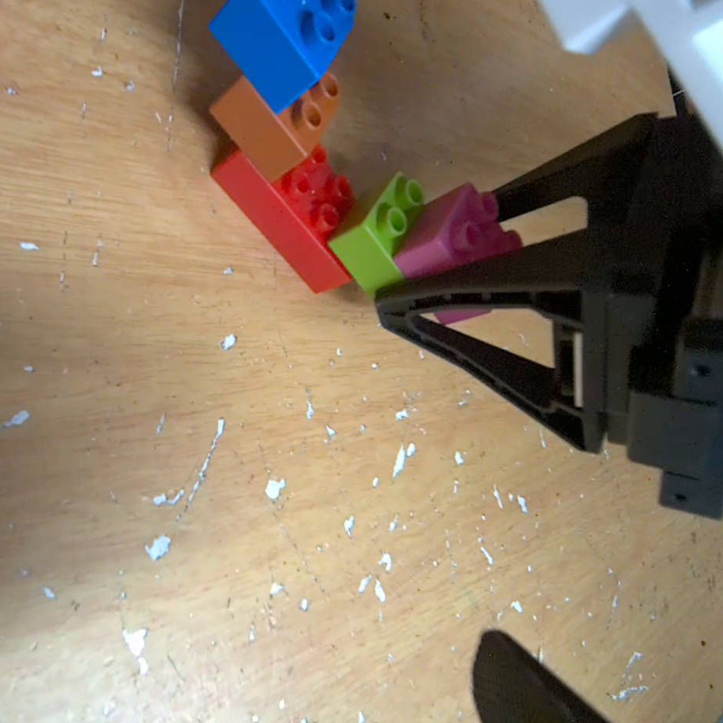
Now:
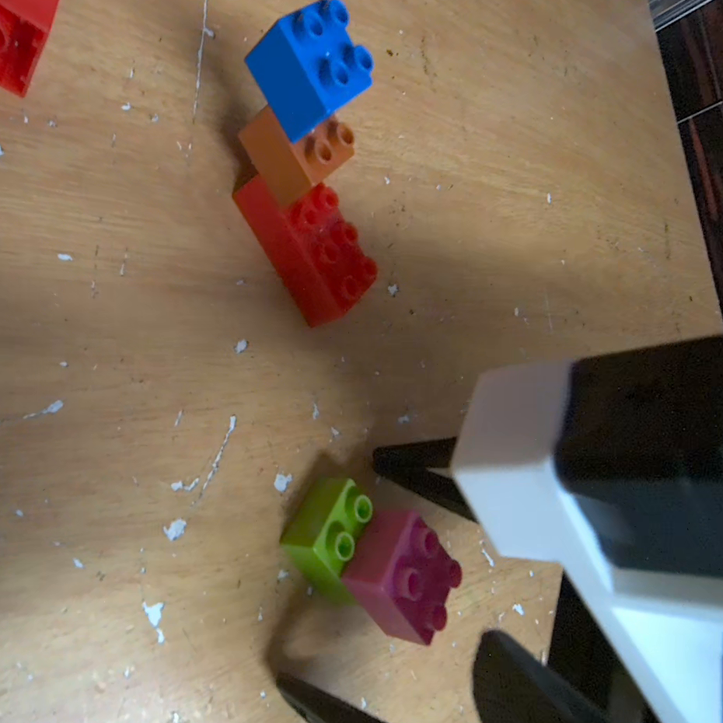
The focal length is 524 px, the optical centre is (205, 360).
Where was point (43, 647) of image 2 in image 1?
[11, 689]
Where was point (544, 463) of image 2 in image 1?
moved
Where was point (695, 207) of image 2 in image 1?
hidden
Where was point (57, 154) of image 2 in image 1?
[18, 127]
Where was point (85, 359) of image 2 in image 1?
[53, 362]
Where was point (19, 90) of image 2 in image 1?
out of view
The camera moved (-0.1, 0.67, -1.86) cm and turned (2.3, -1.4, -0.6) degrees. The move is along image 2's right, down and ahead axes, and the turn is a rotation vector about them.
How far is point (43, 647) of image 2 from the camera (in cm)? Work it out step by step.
Match in image 1: (11, 689)
Lens distortion: small, but non-square pixels can throw off triangulation
Depth ≈ 15.2 cm
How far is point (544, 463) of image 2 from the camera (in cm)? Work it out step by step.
Match in image 1: it moved, so can't triangulate
Depth ≈ 10.4 cm
